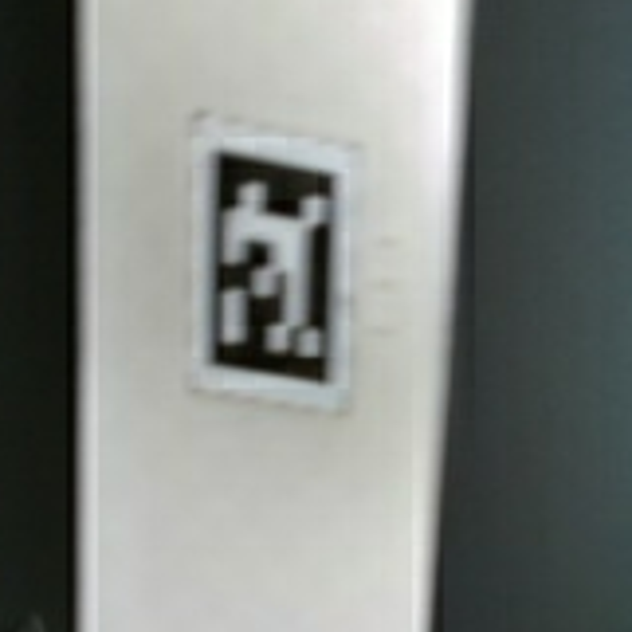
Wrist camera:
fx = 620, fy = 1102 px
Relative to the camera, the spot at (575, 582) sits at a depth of 144mm.
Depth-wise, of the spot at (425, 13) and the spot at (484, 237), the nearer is the spot at (425, 13).
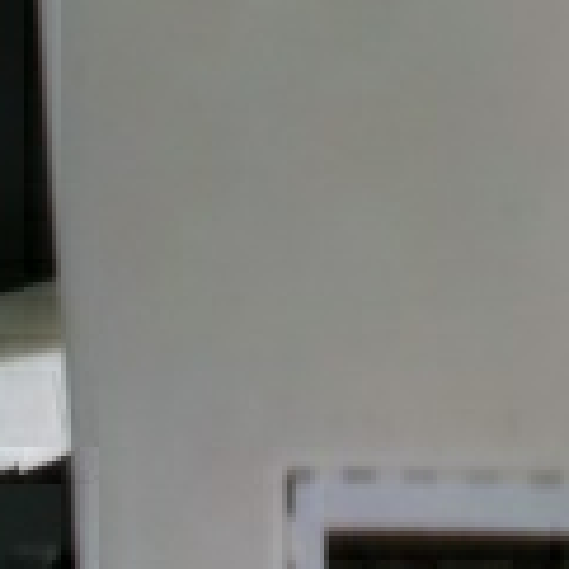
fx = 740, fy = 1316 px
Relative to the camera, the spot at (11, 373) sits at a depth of 232mm.
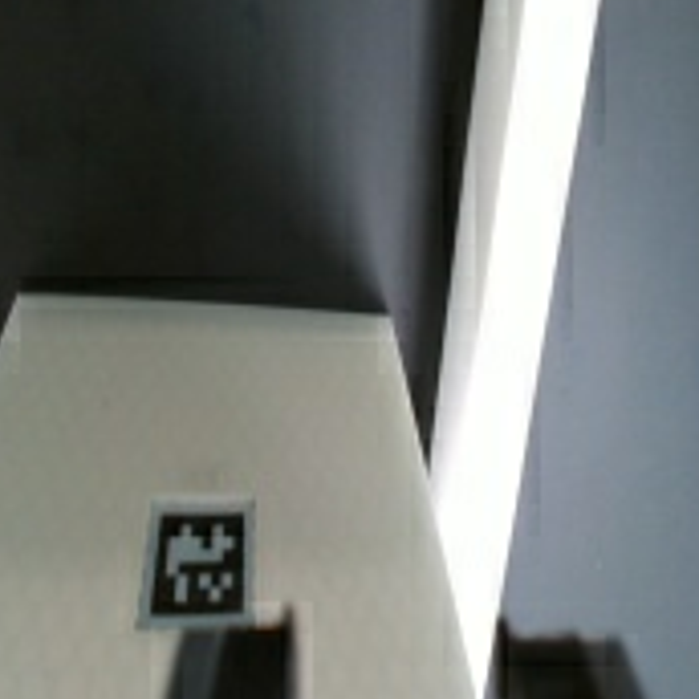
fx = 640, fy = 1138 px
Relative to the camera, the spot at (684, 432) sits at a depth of 258mm.
